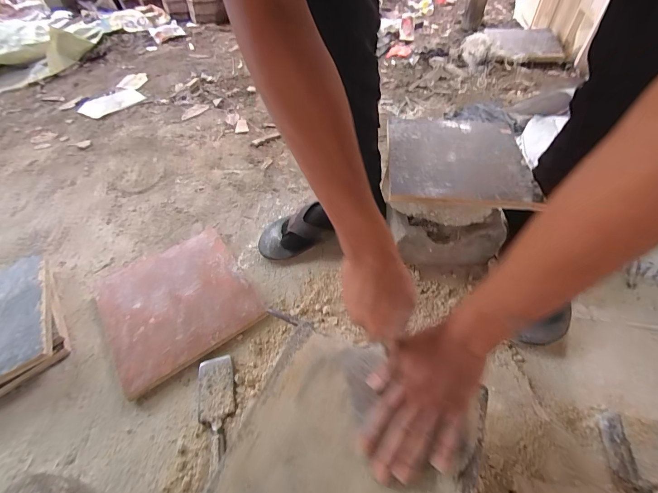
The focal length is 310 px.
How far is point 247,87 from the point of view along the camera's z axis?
1.141 metres

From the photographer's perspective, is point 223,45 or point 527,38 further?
point 223,45

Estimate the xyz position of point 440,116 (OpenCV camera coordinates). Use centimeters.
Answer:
(35.2, -41.0, 98.3)

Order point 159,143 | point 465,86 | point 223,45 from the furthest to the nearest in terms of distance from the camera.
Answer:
1. point 223,45
2. point 465,86
3. point 159,143

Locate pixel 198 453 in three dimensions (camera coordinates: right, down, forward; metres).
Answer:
(-0.183, 0.290, 0.434)

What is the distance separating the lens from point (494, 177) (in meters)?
0.531

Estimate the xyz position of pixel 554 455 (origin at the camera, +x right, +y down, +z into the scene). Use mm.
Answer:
(301, 279, 413)

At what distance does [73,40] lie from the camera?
1.443 metres

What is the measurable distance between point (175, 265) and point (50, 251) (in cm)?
30.6

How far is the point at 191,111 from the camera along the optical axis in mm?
1079

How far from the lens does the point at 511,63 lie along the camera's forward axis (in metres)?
1.106

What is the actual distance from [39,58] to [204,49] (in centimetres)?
75.1

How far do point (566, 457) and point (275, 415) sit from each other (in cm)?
39.1

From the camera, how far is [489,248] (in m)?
0.582

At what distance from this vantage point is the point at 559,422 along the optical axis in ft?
1.441

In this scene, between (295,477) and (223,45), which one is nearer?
(295,477)

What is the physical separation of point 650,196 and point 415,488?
316 mm

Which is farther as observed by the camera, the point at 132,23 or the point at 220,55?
the point at 132,23

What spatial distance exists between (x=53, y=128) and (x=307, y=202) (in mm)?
1002

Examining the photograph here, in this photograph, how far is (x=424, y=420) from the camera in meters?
0.328

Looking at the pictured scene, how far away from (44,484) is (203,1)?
2154mm

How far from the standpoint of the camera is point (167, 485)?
0.414 m

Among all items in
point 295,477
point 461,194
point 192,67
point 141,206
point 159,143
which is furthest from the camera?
point 192,67
